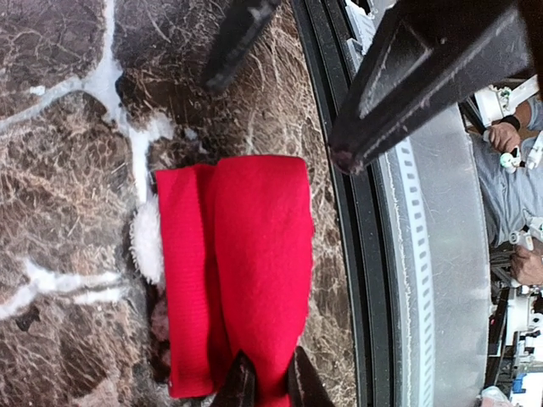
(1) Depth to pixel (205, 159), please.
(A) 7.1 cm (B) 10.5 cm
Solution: (B) 10.5 cm
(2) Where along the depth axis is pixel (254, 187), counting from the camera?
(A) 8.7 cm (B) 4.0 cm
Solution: (A) 8.7 cm
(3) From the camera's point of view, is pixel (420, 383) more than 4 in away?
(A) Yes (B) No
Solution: (A) Yes
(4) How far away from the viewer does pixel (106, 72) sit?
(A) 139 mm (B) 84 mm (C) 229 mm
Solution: (B) 84 mm
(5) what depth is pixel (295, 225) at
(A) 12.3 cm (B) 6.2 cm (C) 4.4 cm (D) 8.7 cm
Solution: (D) 8.7 cm
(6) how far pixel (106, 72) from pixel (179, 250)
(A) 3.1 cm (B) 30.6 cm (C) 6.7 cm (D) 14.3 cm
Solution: (C) 6.7 cm
